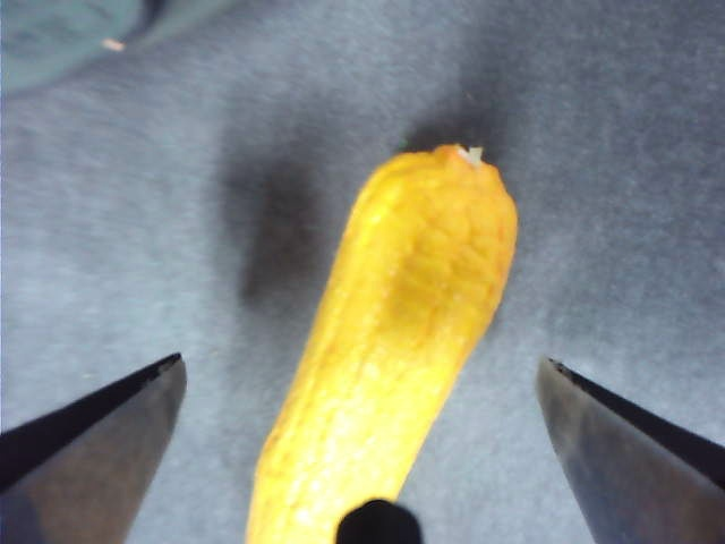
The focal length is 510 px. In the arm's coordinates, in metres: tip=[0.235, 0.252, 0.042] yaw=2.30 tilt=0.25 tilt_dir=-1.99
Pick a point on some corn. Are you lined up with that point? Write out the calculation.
Corn: pixel (385, 374)
Spot straight below the gripper: (375, 393)
Error right in the picture: about 0.003 m
Error up in the picture: about 0.008 m
Picture right, in the arm's axes = (cos(yaw), sin(yaw)) = (cos(2.30), sin(2.30)) = (-0.666, 0.746)
Picture up, in the arm's axes = (-sin(yaw), cos(yaw)) = (-0.746, -0.666)
Move = error right * picture right + error up * picture up = 0.003 * (-0.666, 0.746) + 0.008 * (-0.746, -0.666) = (-0.008, -0.003) m
Goal = tip + move = (0.235, 0.252) + (-0.008, -0.003) = (0.227, 0.249) m
Length of the move = sqrt((-0.008)^2 + (-0.003)^2) = 0.009 m
Lined up (within 0.02 m)? 0.009 < 0.02, so yes
